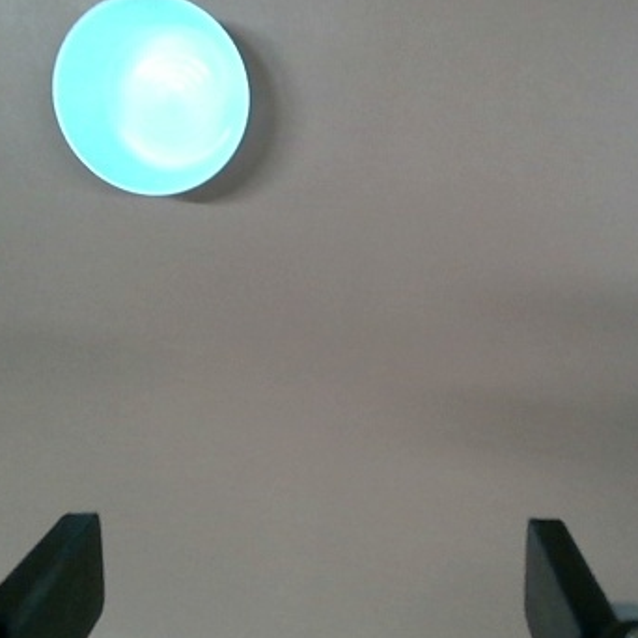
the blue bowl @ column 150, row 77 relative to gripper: left: 0.128 meters; up: 0.150 meters; forward: 0.325 meters
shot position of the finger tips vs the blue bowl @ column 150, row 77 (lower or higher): lower
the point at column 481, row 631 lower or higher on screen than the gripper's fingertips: lower
